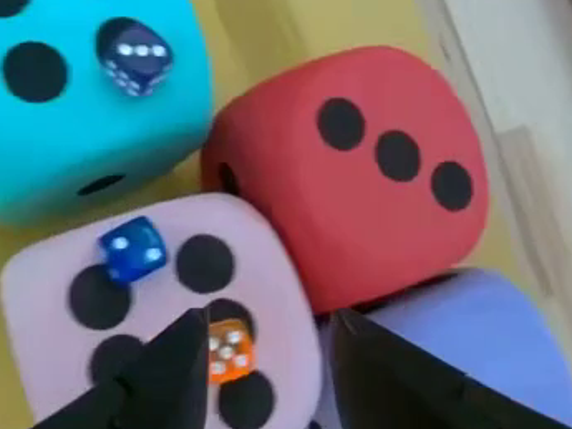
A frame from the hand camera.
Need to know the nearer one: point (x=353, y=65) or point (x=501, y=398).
Looks like point (x=501, y=398).

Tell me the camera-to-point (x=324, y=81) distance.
It's 173 millimetres away.

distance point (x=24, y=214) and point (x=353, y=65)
About 115 millimetres apart.

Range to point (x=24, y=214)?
Close to 162 millimetres.

